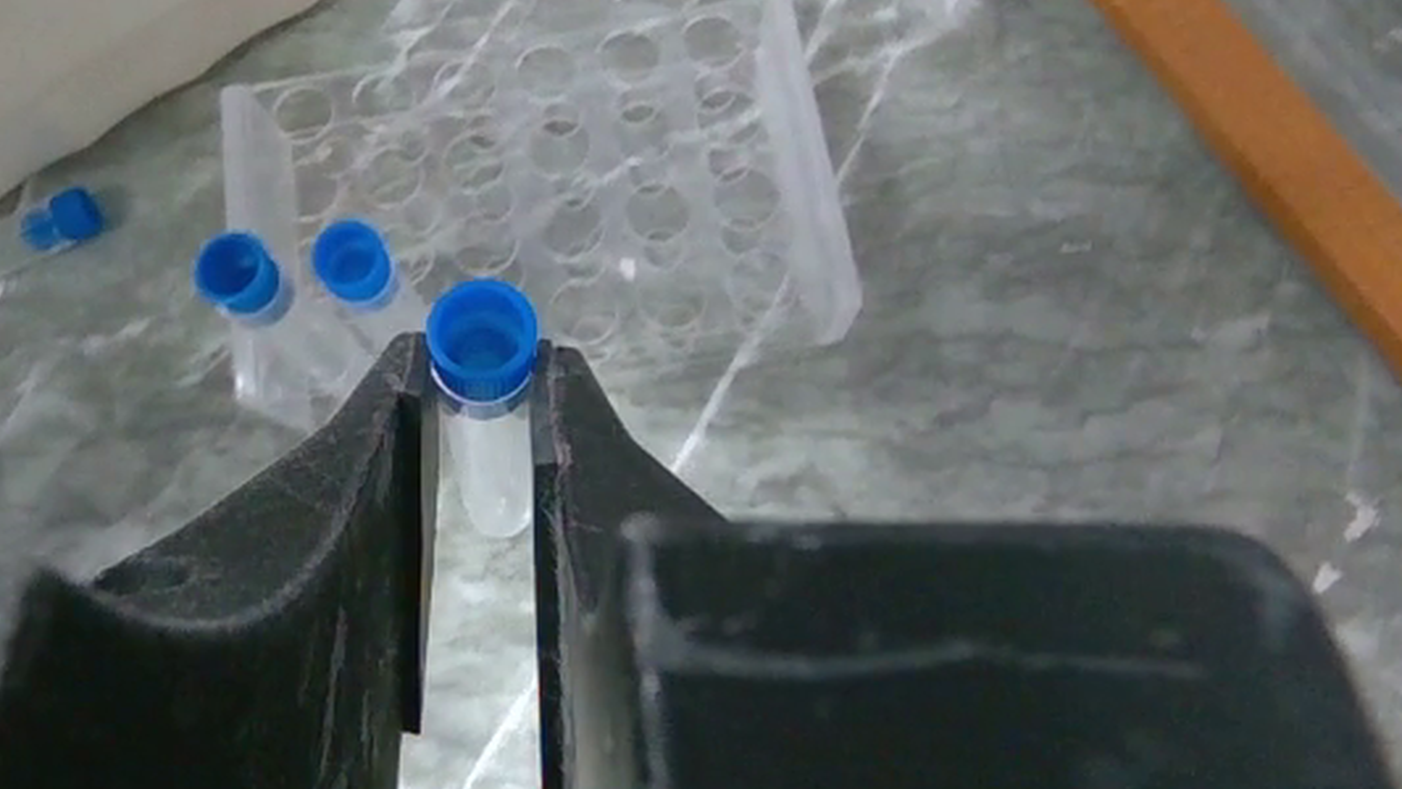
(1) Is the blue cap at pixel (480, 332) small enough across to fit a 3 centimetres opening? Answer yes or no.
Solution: yes
